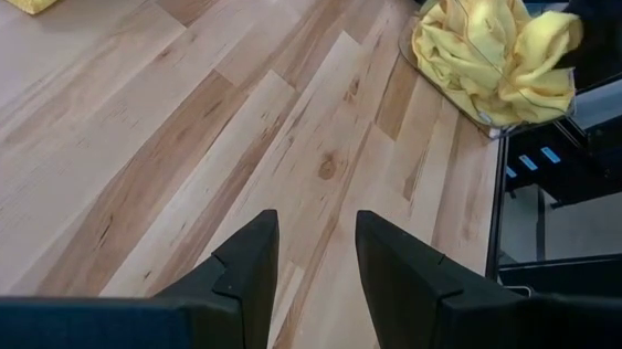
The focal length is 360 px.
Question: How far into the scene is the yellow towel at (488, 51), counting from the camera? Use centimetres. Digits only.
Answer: 46.6

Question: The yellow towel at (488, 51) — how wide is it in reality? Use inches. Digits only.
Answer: 8.8

